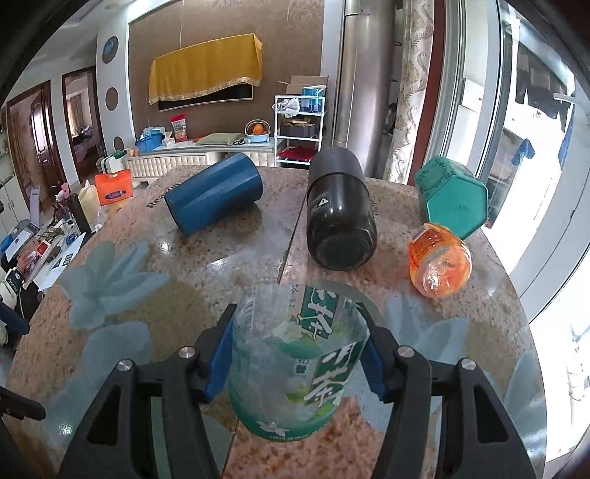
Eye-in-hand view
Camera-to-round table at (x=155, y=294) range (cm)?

About 19.2 centimetres.

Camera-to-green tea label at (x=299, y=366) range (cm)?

About 7.7 centimetres.

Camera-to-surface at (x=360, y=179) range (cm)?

About 24.0 centimetres.

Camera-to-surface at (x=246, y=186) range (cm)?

About 27.0 centimetres.

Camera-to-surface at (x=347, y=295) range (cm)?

About 20.5 centimetres.

